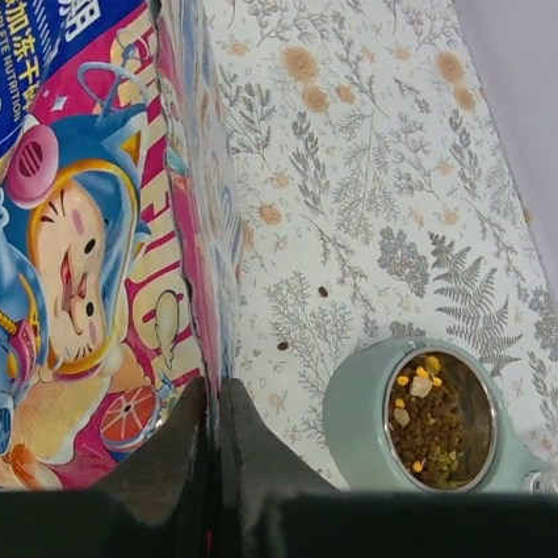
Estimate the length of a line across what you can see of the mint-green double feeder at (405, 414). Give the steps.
Real span ≈ 15.8 cm
Edges: (323, 414), (507, 414)
Apparent span = 507 - 323 = 184 px
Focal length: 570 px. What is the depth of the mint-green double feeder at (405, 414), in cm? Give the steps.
Depth = focal length * real span / apparent span = 570 * 15.8 / 184 = 48.9 cm
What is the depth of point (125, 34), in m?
0.203
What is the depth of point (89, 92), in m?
0.211
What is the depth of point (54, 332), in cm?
21.4
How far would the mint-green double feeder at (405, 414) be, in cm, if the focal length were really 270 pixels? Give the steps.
Depth = focal length * real span / apparent span = 270 * 15.8 / 184 = 23.2 cm
